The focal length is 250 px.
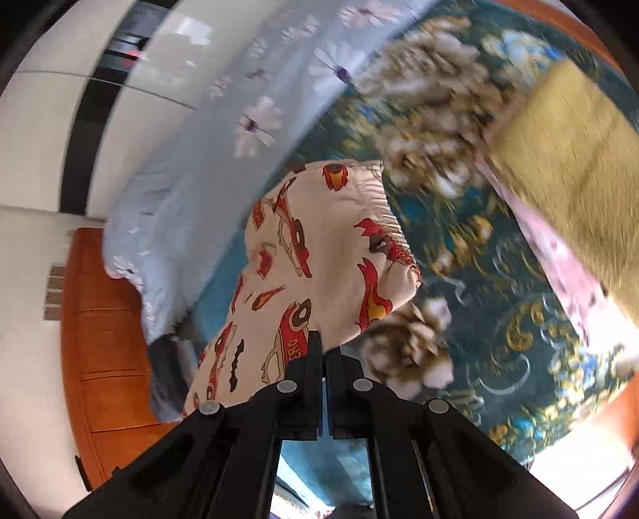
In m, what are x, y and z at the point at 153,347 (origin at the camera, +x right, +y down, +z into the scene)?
(-0.461, 0.205, 0.550)

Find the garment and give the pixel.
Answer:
(320, 256)

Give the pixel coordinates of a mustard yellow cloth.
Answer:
(567, 168)

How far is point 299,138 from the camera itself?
1.563 ft

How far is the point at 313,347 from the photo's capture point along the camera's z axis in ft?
0.345

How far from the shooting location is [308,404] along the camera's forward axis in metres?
0.076

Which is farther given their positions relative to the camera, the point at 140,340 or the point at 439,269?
the point at 140,340

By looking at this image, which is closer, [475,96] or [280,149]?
[475,96]

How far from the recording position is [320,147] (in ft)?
1.533

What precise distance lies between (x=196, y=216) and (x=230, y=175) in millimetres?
196

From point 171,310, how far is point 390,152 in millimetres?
899

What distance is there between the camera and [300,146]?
49.8 cm

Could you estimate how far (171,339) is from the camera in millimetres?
590

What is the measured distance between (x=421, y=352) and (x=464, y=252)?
156 mm

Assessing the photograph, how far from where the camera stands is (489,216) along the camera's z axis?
27.4cm

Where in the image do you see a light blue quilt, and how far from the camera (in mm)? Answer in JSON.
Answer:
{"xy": [208, 132], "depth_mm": 718}

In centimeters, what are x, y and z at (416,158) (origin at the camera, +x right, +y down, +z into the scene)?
(15.7, -18.7, 34.4)

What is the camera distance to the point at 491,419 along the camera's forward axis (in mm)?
242

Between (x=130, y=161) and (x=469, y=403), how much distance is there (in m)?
1.794

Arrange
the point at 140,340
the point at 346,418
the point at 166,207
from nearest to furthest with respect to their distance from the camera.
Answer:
the point at 346,418 → the point at 166,207 → the point at 140,340
